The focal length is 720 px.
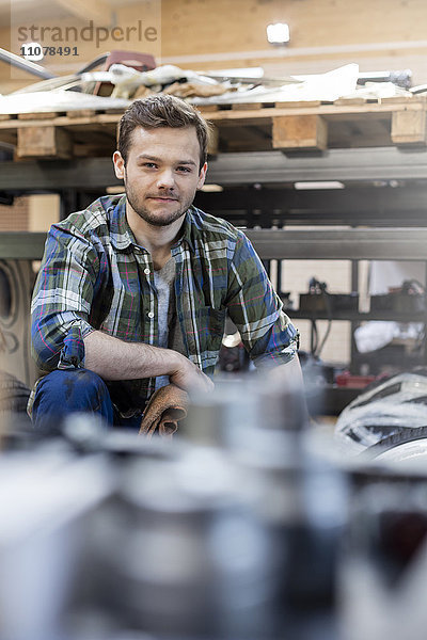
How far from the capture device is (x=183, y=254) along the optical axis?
7.50 ft

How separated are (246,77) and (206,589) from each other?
2.56m

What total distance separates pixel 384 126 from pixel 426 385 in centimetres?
107

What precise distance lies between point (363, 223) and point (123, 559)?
448cm

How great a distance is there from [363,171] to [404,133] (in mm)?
208

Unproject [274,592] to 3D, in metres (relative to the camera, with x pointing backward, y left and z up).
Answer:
(-0.46, -0.04, -0.18)

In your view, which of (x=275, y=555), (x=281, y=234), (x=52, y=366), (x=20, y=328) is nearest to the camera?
(x=275, y=555)

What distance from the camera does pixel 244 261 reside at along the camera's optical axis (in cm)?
234

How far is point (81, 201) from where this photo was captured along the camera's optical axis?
11.2ft

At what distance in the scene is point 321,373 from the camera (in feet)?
13.7

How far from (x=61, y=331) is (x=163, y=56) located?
5726 millimetres

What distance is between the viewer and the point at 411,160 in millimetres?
2611

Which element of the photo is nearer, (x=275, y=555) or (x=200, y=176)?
(x=275, y=555)

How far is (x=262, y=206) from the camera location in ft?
13.7

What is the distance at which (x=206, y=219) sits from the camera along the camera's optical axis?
7.91 feet

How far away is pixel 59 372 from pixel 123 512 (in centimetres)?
154

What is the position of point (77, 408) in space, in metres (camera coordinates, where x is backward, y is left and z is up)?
(-1.92, 0.36, -0.24)

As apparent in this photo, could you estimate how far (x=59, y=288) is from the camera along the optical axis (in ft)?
6.83

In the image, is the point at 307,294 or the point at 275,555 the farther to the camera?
the point at 307,294

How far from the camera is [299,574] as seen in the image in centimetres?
47

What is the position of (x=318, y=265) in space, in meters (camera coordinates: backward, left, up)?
(-8.63, -1.27, 0.66)

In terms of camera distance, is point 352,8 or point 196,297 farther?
point 352,8

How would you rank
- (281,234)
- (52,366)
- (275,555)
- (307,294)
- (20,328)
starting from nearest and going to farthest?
(275,555), (52,366), (281,234), (20,328), (307,294)
